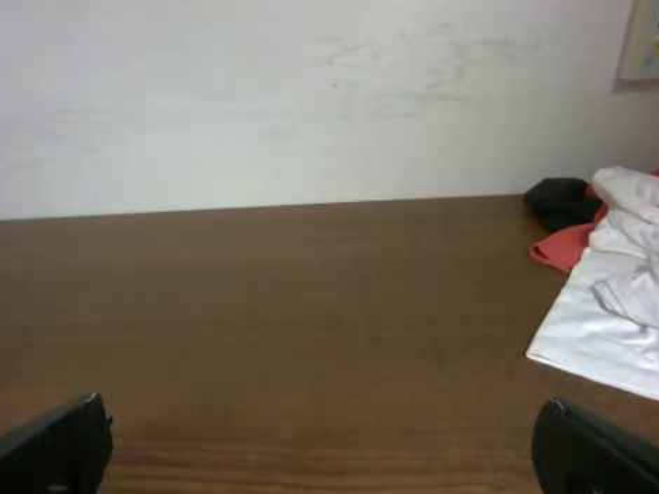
<question>How far is the cloth at pixel (656, 324) from the end of the gripper fingers? Answer in a sentence.</question>
<answer>I'd put it at 36.9 cm.</answer>
<question>Robot, is the red garment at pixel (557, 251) under 23 cm from your finger tips?</question>
<answer>nope</answer>
